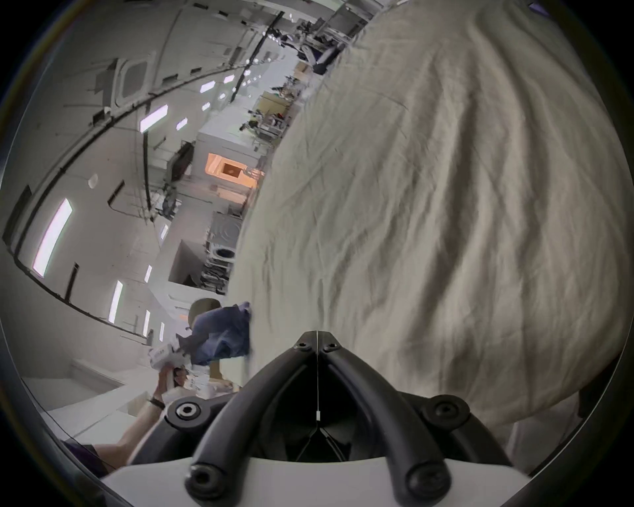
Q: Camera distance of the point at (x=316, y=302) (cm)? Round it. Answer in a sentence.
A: The point at (x=316, y=302) appears at a camera distance of 23 centimetres.
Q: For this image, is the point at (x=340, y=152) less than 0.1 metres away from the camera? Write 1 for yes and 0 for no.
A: 0
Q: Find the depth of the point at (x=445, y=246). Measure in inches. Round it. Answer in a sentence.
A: The distance from the camera to the point at (x=445, y=246) is 4 inches.
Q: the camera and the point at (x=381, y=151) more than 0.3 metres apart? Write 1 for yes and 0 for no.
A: 0
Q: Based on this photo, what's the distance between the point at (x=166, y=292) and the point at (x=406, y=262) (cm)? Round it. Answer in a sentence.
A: As the crow flies, the point at (x=166, y=292) to the point at (x=406, y=262) is 791 centimetres.
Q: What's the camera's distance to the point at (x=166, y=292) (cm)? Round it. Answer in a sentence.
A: In this image, the depth of the point at (x=166, y=292) is roughly 544 centimetres.
